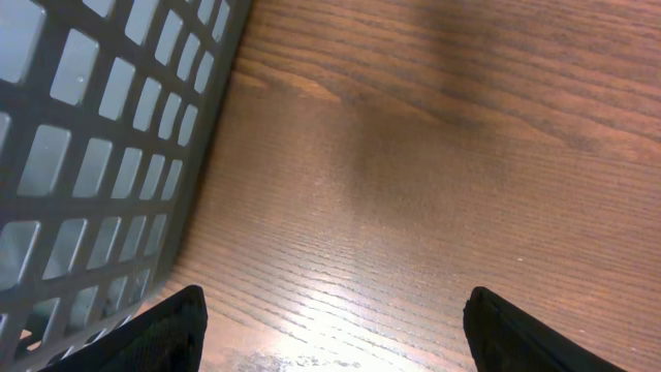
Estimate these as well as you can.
Depth estimate for the point at (631, 336), please.
around 8.5 inches

which is nearer, the point at (501, 65) or the point at (531, 340)
the point at (531, 340)

depth from camera for the point at (407, 348)
around 9.3 inches

